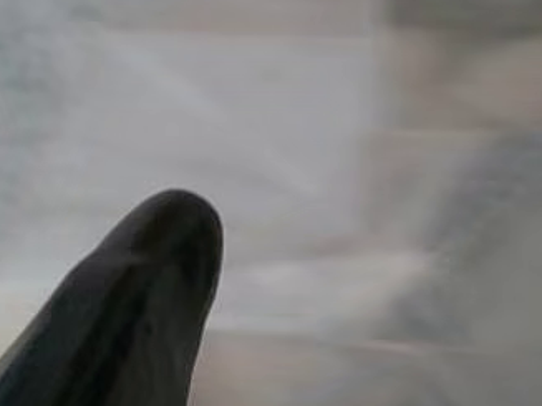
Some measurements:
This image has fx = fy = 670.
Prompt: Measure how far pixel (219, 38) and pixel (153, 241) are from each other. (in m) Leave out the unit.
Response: 0.72

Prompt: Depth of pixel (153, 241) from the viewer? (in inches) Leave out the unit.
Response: 3

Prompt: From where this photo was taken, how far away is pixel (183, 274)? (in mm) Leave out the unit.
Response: 86

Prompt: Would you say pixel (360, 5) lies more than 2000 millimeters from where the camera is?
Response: Nope.

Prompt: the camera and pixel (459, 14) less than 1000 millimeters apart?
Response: Yep.

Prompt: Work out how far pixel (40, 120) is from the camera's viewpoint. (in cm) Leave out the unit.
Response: 78

